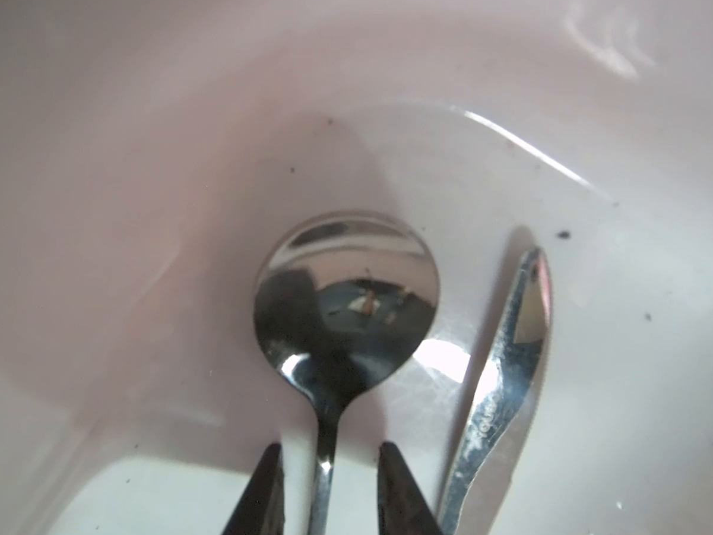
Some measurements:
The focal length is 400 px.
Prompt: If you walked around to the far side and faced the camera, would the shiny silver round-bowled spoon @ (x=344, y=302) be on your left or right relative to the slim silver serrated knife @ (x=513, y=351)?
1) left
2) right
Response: 2

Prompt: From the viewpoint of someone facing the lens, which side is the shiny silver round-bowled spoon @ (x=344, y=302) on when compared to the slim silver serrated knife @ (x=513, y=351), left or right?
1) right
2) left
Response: 1

